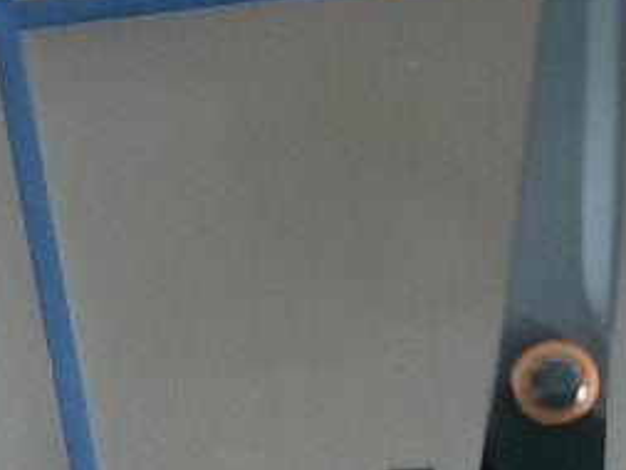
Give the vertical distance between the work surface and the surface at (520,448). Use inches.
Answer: 9.8
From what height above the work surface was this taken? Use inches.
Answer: 15.1
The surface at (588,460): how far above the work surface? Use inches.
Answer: 9.8
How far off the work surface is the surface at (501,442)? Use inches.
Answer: 9.8
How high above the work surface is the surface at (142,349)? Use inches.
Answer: 0.0
